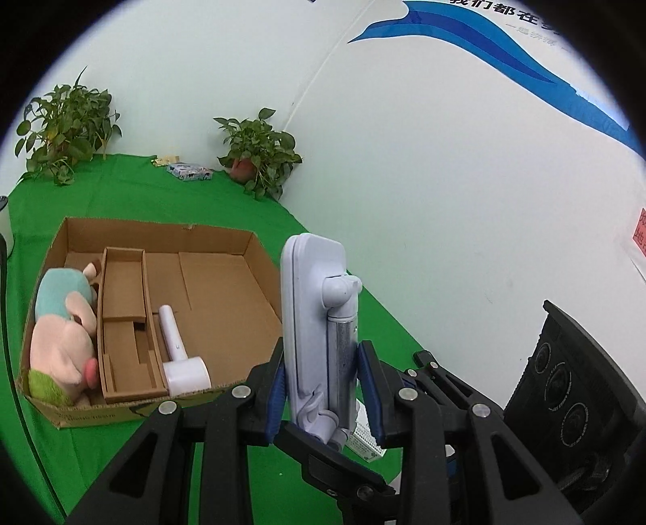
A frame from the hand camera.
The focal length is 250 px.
- cardboard box pixel: (162,230)
- distance the point at (418,242) to the point at (439,325): 10.3 inches
- the handle at (178,347) camera range: 11.1 inches
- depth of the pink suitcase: not in view
- small white carton pixel: (363,439)
- the point at (297,121) depth (from camera): 43.6 inches
